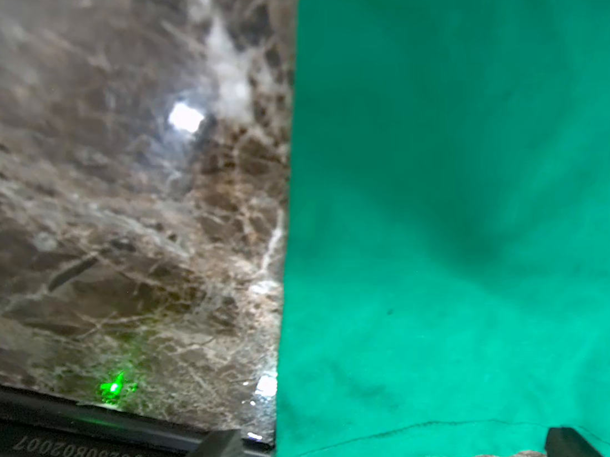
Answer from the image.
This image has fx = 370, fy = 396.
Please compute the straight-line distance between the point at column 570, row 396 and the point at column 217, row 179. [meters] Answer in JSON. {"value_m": 0.152}
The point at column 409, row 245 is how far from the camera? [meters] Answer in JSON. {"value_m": 0.102}
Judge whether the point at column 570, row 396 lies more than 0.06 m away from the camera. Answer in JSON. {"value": true}
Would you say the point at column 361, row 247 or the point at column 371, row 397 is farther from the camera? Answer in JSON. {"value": "point at column 371, row 397"}
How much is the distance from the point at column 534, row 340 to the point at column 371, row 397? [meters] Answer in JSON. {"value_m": 0.062}
